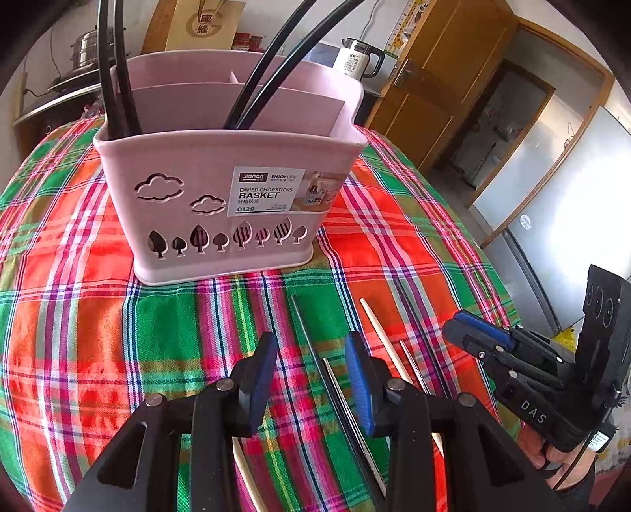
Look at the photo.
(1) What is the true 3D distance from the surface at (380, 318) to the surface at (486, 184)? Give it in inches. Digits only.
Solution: 114.4
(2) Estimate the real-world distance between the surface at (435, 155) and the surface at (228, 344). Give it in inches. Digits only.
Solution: 76.2
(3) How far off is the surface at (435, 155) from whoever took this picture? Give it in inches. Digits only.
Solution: 59.4
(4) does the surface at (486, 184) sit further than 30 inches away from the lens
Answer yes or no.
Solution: Yes
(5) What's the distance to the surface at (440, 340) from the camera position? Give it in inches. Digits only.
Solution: 7.8
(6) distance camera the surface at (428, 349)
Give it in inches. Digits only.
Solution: 7.4
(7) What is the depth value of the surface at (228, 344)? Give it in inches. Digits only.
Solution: 5.6
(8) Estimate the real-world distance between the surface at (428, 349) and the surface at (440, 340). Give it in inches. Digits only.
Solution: 0.8
